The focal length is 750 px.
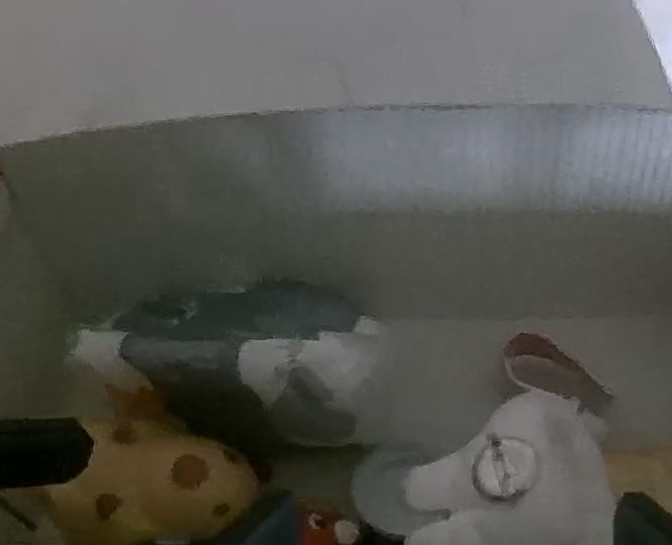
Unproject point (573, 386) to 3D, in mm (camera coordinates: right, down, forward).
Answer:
(82, 40, 251)

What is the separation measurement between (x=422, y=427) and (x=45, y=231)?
0.166 metres

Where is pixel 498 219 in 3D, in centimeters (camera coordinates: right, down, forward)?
(5.6, -1.9, 25.6)

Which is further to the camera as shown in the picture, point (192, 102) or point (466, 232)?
point (192, 102)

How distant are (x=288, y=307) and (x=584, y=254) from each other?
0.109 meters

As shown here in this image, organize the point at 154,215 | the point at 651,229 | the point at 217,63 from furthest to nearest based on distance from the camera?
the point at 217,63 → the point at 154,215 → the point at 651,229

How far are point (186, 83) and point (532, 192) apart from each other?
10.72 inches

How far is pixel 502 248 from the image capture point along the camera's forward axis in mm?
268

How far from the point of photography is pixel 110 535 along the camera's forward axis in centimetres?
22.3

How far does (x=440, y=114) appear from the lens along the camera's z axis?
0.748 ft

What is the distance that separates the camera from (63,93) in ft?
1.539

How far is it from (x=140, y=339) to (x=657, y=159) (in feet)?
0.578

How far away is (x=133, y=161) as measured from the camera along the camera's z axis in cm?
25.5

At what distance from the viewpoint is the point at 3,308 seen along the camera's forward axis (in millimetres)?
263

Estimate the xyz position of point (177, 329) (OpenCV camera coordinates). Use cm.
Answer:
(-5.4, 1.9, 25.1)

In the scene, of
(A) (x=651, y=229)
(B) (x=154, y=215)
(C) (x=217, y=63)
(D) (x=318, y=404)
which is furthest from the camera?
(C) (x=217, y=63)

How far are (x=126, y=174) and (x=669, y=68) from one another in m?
1.294

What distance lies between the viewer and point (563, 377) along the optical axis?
25.1cm

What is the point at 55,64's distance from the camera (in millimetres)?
496

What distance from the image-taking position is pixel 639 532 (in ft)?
0.367

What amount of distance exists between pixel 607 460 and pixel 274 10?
38.3 cm

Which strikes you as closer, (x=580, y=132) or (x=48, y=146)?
(x=580, y=132)
